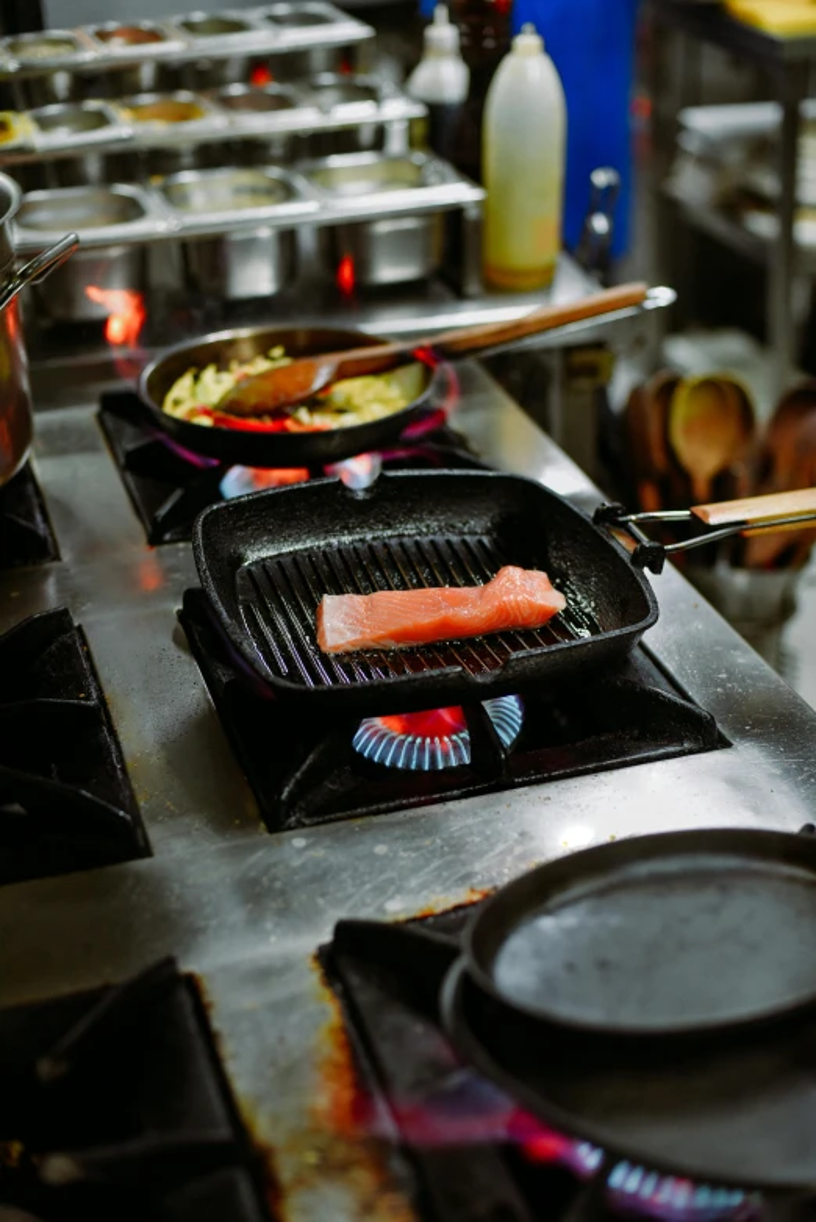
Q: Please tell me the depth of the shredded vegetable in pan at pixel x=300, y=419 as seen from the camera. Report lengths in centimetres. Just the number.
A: 156.0
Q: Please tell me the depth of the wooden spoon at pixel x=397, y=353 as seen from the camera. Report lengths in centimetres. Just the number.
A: 157.7
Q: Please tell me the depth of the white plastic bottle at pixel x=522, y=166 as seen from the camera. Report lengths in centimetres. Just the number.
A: 177.4
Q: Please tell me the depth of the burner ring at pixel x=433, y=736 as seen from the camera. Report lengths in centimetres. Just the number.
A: 124.9
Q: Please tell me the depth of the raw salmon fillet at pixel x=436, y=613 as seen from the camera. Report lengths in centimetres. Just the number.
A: 129.5
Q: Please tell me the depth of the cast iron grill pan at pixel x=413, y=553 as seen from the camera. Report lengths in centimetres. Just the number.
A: 139.9
